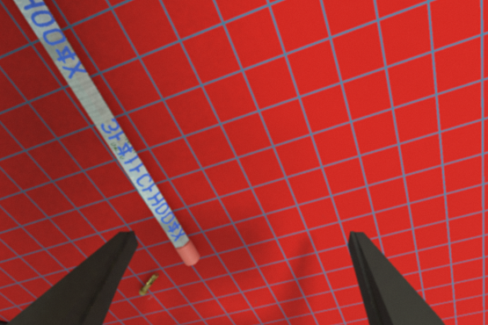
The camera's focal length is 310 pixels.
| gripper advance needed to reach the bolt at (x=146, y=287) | 4 cm |
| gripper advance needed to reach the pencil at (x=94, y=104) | 4 cm |
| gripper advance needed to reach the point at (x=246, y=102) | 4 cm |
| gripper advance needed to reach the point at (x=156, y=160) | 4 cm |
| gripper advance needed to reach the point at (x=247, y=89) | 4 cm |
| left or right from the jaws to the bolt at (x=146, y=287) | left |
